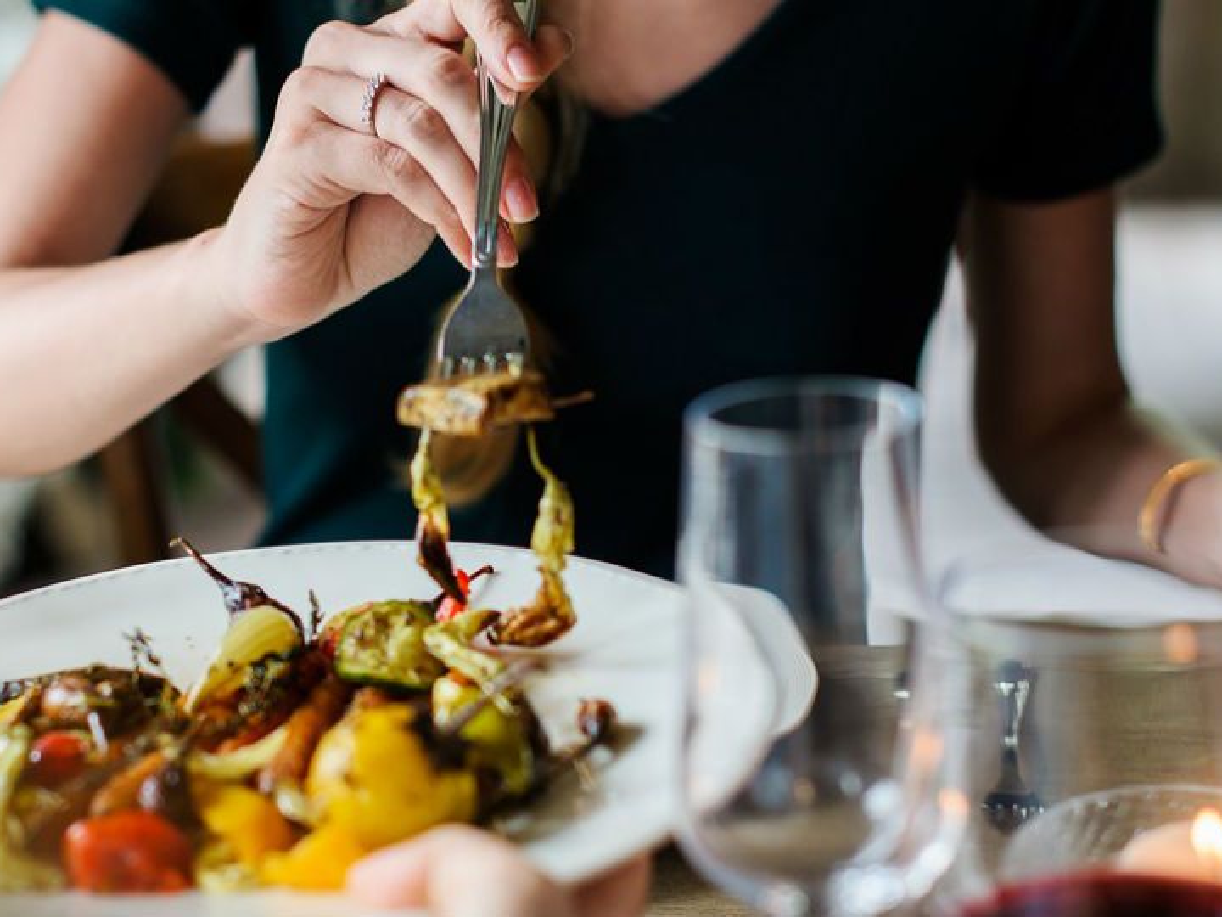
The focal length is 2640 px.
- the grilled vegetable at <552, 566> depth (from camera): 80.3 cm
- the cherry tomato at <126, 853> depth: 67.9 cm
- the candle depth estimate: 63.3 cm
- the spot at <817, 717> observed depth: 61.6 cm
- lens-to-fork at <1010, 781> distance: 68.9 cm
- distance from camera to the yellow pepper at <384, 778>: 68.7 cm
